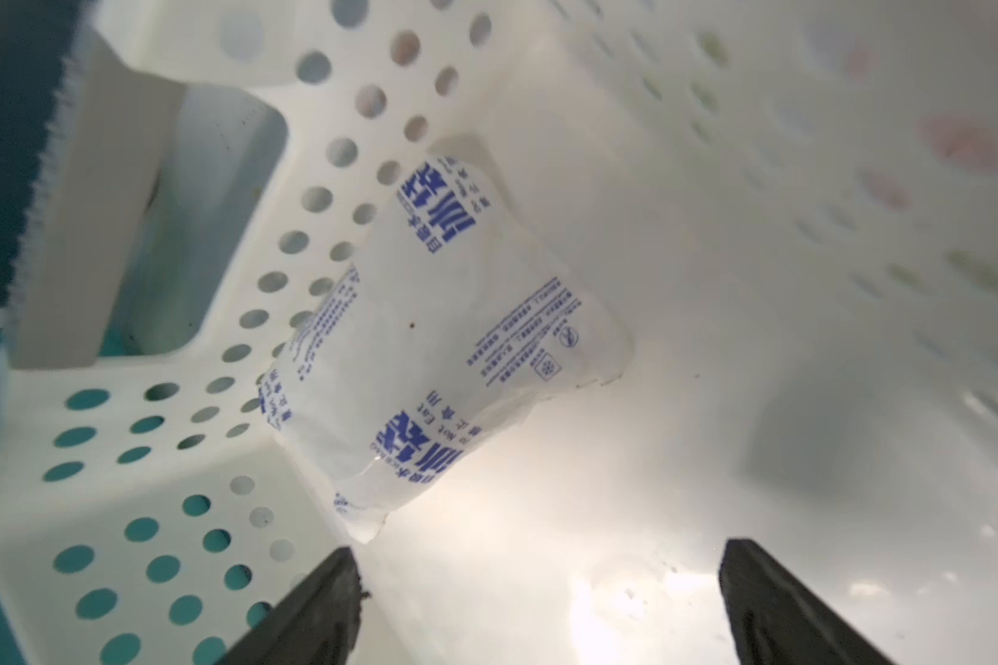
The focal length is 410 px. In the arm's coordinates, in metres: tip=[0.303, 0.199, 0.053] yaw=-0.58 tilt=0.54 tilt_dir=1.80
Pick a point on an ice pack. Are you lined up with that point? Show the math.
Ice pack: pixel (450, 329)
Going straight down, the gripper lands at: (585, 484)
Error right in the picture ≈ -0.029 m
Error up in the picture ≈ 0.048 m
Picture right, in the arm's axes = (cos(yaw), sin(yaw)) = (cos(-0.58), sin(-0.58)) = (0.836, -0.548)
Picture up, in the arm's axes = (-sin(yaw), cos(yaw)) = (0.548, 0.836)
Move = error right × picture right + error up × picture up = -0.029 × (0.836, -0.548) + 0.048 × (0.548, 0.836) = (0.002, 0.056) m
Target = tip + move = (0.303, 0.199) + (0.002, 0.056) = (0.305, 0.255) m
Length of the move = √(0.002² + 0.056²) = 0.056 m
Lined up (within 0.02 m)? 0.056 ≥ 0.02, so no
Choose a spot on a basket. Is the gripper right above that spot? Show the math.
Basket: pixel (156, 517)
Going straight down, the gripper lands at: (585, 484)
Error right in the picture ≈ -0.132 m
Error up in the picture ≈ -0.014 m
Picture right, in the arm's axes = (cos(yaw), sin(yaw)) = (cos(-0.58), sin(-0.58)) = (0.836, -0.548)
Picture up, in the arm's axes = (-sin(yaw), cos(yaw)) = (0.548, 0.836)
Move = error right × picture right + error up × picture up = -0.132 × (0.836, -0.548) + (-0.014) × (0.548, 0.836) = (-0.118, 0.061) m
Target = tip + move = (0.303, 0.199) + (-0.118, 0.061) = (0.185, 0.260) m
Length of the move = √((-0.118)² + 0.061²) = 0.133 m
Lined up (within 0.02 m)? 0.133 ≥ 0.02, so no
